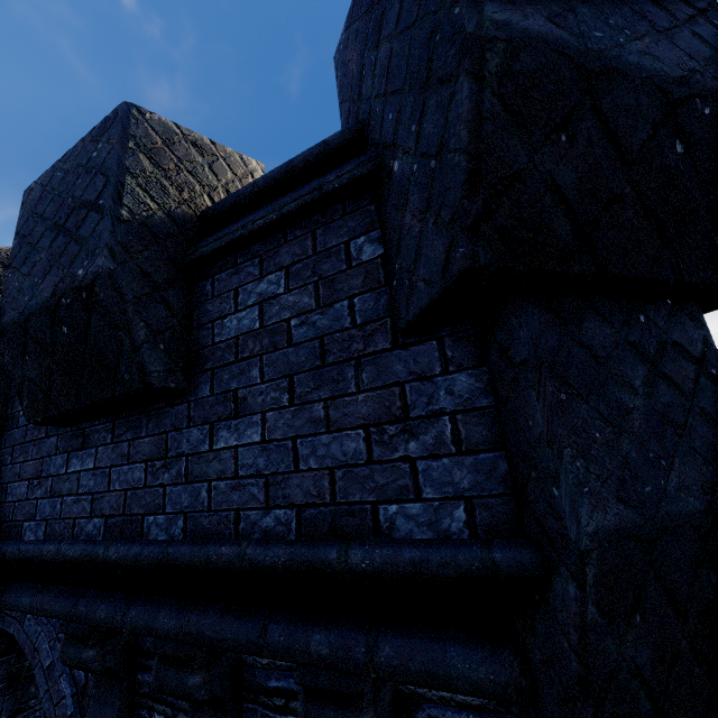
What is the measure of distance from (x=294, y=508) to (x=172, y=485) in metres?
0.86

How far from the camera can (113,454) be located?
2.33 meters

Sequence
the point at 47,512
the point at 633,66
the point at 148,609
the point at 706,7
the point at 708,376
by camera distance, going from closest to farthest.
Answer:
the point at 633,66
the point at 708,376
the point at 706,7
the point at 148,609
the point at 47,512

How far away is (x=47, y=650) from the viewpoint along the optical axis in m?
2.91

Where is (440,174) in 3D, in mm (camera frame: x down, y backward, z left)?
(-593, -1154, -262)

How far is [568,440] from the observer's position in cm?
105

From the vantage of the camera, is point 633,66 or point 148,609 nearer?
point 633,66

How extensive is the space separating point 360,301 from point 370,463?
72cm

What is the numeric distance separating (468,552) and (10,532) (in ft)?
11.5

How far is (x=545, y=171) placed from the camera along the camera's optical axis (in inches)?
42.2

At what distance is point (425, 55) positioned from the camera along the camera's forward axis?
4.06 ft

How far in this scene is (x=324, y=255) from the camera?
182cm

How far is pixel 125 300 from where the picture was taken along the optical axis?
74.4 inches

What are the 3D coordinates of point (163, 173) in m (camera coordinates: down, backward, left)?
(-1.18, -2.29, 1.25)

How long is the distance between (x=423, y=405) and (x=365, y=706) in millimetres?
1232

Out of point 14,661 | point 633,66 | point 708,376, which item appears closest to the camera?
point 633,66

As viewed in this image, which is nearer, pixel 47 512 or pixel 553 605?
pixel 553 605

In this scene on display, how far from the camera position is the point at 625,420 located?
1.13 metres

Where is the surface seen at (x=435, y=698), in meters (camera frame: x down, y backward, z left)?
(1.51, -1.60, -0.34)

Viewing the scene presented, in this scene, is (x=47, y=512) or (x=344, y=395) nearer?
(x=344, y=395)

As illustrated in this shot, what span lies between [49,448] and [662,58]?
4092 mm

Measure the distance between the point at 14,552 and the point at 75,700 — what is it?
4.05 feet

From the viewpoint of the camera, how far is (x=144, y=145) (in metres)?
2.21
